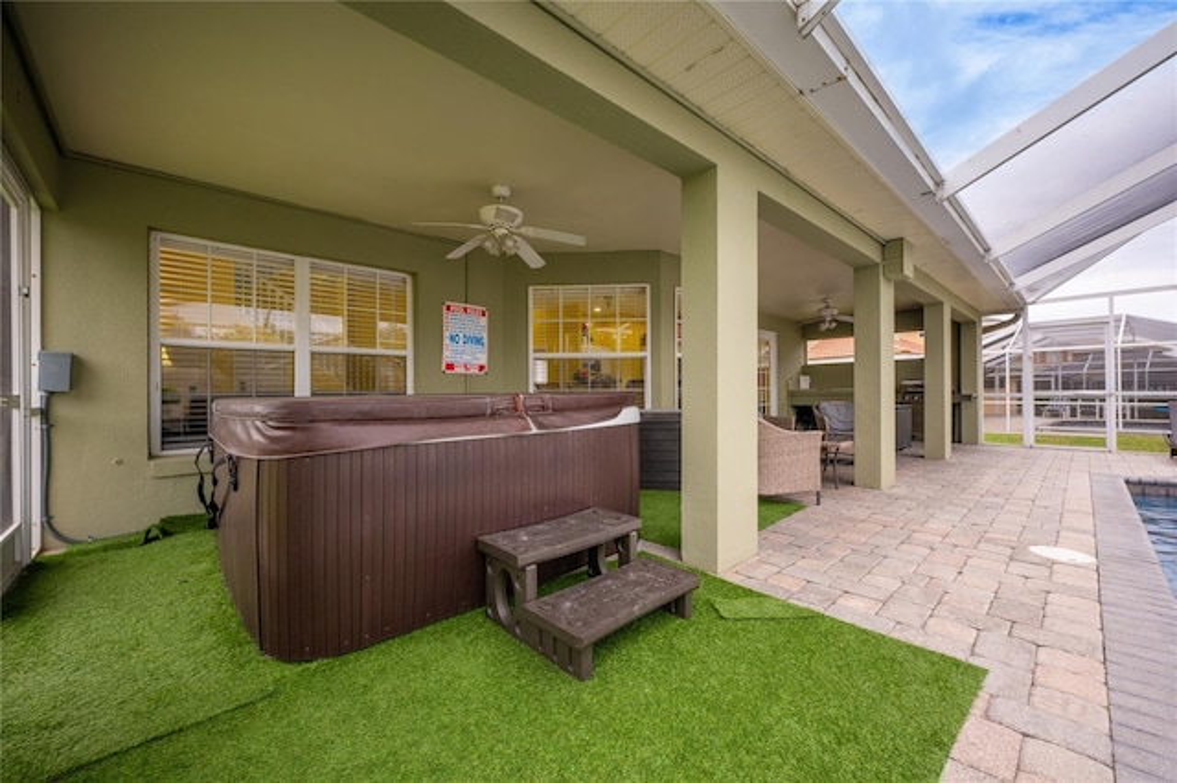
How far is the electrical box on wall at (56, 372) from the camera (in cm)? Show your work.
Edge pixels: (56, 351), (56, 393)
Real size: about 29.7 cm
Size in pixels = 393 - 351 = 42 px
Focal length: about 460 px
Depth = focal length * real size / size in pixels = 460 * 29.7 / 42 = 325.3 cm
